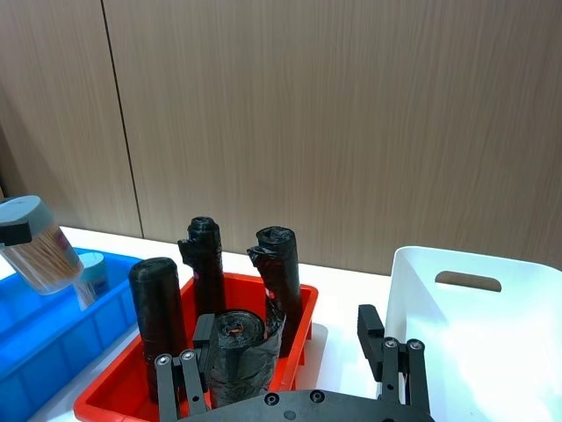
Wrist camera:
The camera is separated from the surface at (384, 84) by 511 mm.
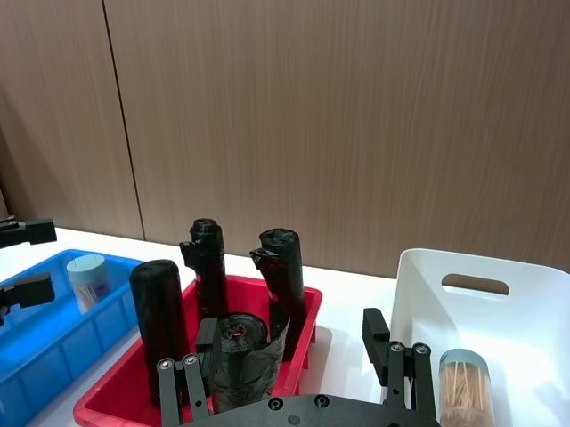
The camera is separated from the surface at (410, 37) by 480 mm.
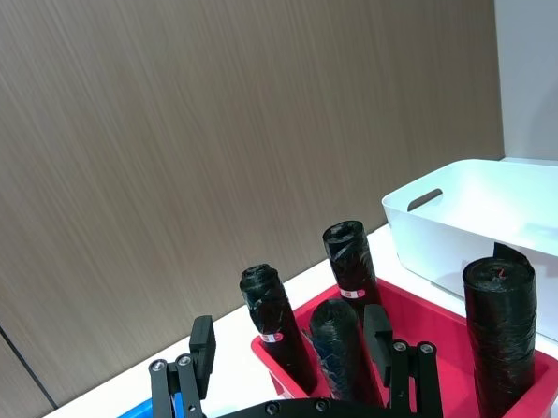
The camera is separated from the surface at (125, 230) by 508 mm.
